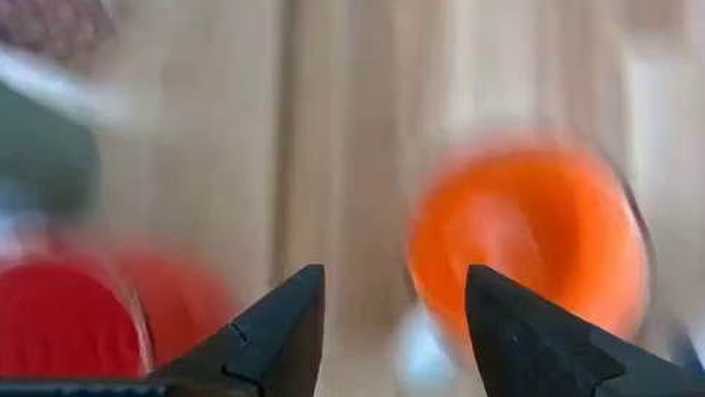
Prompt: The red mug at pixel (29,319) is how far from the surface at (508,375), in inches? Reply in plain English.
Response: About 6.7 inches apart.

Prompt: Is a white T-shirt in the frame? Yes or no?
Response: no

